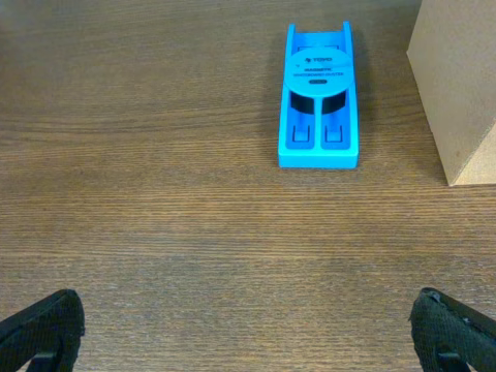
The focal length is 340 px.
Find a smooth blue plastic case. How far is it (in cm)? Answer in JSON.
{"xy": [319, 130], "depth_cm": 22.6}
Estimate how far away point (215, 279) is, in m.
0.205
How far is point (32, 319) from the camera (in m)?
0.074
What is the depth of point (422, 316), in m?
0.091
